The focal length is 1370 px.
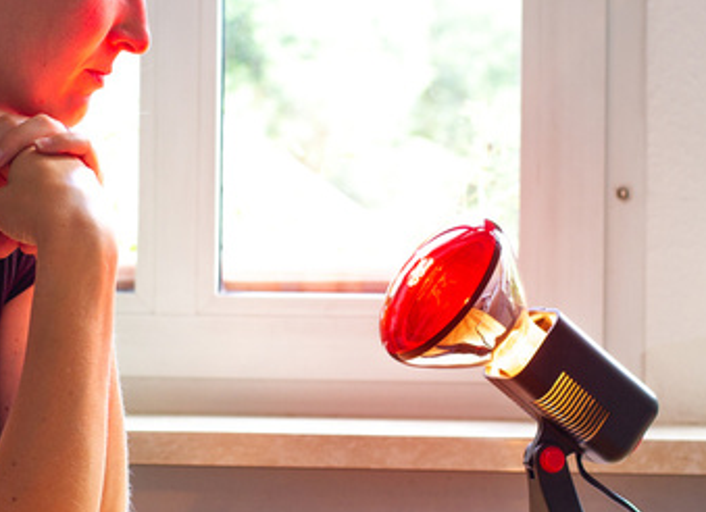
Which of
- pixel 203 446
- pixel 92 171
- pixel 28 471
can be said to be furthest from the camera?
pixel 203 446

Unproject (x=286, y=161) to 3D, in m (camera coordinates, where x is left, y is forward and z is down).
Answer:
(0.10, 2.12, -0.15)

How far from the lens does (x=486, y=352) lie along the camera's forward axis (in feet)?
3.65

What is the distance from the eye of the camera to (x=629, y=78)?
204 cm

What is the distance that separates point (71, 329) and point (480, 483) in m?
1.02

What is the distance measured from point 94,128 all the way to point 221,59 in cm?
23

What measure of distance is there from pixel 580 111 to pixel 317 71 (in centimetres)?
40

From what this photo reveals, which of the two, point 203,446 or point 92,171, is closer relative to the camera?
point 92,171

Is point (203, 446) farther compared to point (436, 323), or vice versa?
point (203, 446)

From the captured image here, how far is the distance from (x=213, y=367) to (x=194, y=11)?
0.55 meters

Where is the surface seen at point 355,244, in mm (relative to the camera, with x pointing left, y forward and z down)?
(-3, 2112, -18)

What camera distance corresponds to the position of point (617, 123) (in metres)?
2.05

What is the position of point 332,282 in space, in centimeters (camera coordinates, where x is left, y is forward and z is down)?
(3, 211, 4)

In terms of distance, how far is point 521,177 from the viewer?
207cm

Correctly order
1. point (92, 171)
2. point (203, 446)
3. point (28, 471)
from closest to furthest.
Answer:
1. point (28, 471)
2. point (92, 171)
3. point (203, 446)

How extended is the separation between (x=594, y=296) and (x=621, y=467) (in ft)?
0.97

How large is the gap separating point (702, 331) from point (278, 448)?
2.11 ft

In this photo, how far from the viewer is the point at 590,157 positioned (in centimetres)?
205

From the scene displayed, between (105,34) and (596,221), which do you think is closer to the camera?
(105,34)

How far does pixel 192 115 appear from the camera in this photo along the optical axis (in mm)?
2104

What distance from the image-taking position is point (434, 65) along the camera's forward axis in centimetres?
210

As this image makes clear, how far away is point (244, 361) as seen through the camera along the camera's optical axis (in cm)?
210

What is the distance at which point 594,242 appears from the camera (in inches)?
80.6
